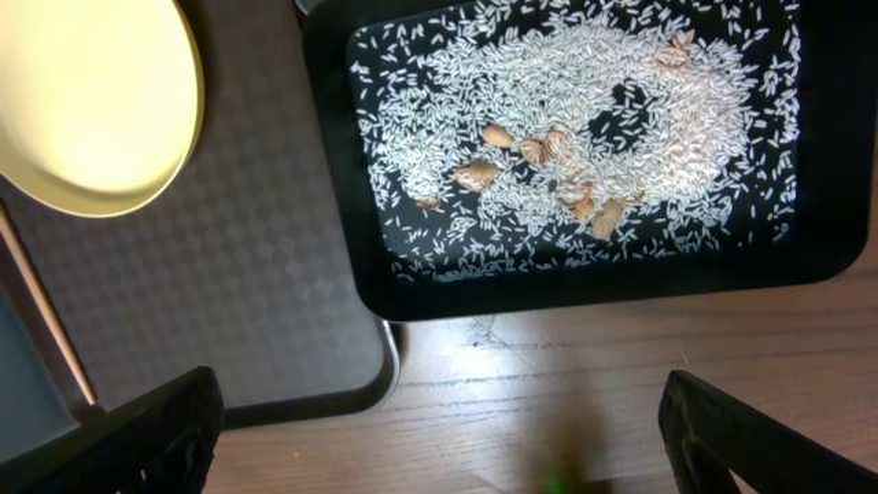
left-right and up-down from the gripper axis to the round yellow plate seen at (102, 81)	Left 9.0 inches and up 1.9 inches
sideways offset of the black tray seen at (821, 247) from fingertips	Right 8.6 inches
fingertip plane to the round yellow plate	9.7 inches
fingertip advance needed to reach the black tray seen at (821, 247)	6.2 inches
